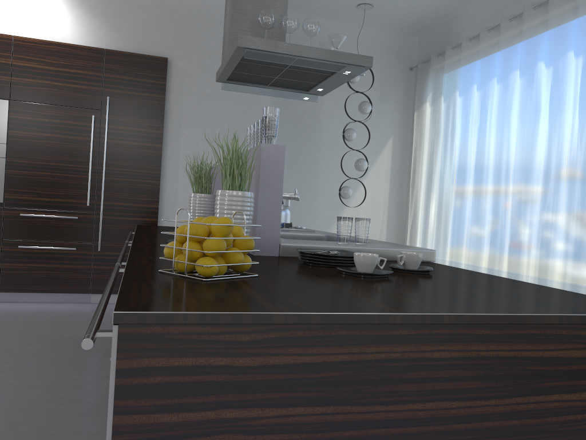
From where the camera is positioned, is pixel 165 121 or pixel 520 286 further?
pixel 165 121

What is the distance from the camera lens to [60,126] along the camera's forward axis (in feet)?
15.9

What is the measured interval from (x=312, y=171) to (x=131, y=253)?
4.90 metres

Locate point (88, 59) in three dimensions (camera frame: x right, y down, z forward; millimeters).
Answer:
(-1971, -1551, 4904)

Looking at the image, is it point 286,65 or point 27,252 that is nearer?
point 286,65

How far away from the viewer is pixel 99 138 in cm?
496

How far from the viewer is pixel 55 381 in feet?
9.33

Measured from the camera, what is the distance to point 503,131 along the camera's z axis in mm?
5046

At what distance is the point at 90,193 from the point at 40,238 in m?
0.62

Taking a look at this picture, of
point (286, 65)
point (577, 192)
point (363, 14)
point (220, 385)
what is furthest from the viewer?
point (363, 14)

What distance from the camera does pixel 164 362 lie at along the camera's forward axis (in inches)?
34.2

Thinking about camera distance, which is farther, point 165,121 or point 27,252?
point 165,121

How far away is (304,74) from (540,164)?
236cm

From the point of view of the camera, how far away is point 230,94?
5361mm

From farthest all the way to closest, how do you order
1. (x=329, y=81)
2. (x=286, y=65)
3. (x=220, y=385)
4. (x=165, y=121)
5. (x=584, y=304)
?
(x=165, y=121), (x=329, y=81), (x=286, y=65), (x=584, y=304), (x=220, y=385)

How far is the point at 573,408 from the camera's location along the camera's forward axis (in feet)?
3.69

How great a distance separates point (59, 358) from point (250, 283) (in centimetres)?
254

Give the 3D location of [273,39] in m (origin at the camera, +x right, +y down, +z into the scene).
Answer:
(-0.13, -1.23, 3.47)

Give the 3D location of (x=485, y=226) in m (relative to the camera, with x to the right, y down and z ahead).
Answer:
(2.00, 0.06, 5.28)

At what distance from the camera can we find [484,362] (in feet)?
3.45

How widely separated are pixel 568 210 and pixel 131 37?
434 centimetres

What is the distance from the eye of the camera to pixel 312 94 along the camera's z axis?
4264 millimetres

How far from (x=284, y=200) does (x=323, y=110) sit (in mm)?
1278
